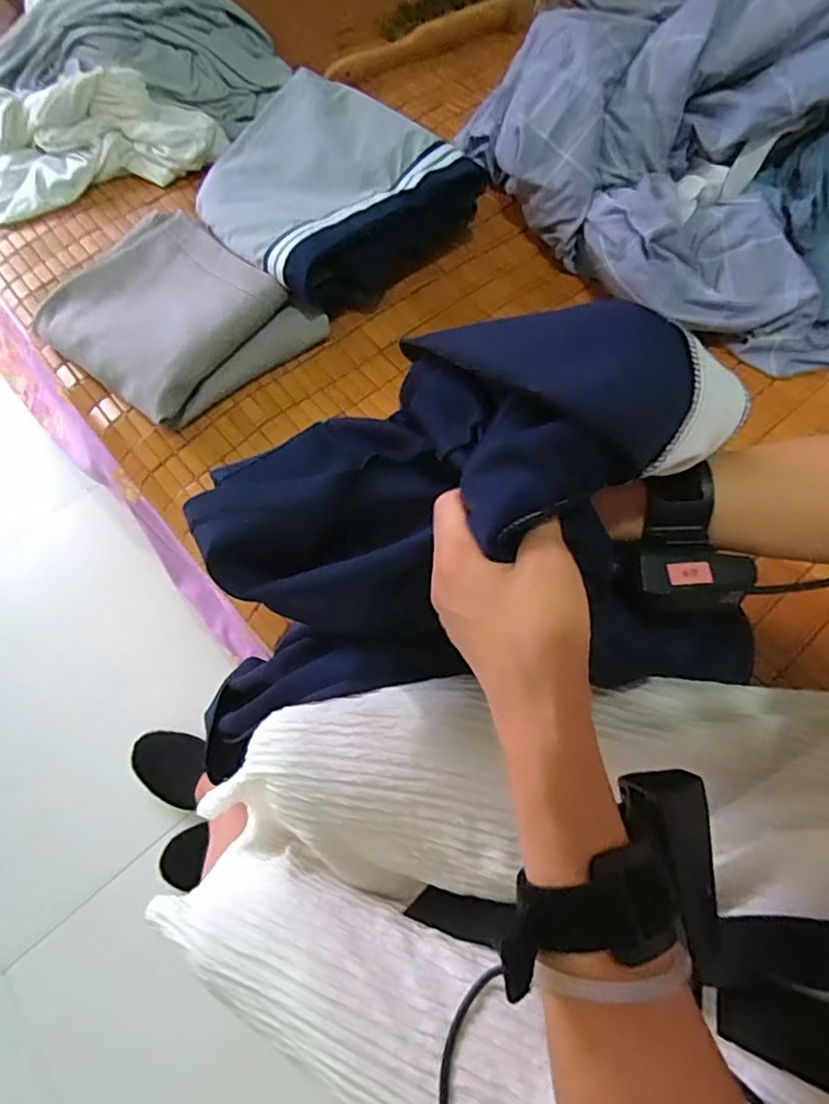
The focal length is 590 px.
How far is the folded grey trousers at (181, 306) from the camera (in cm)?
60.8
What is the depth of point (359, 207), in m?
0.604
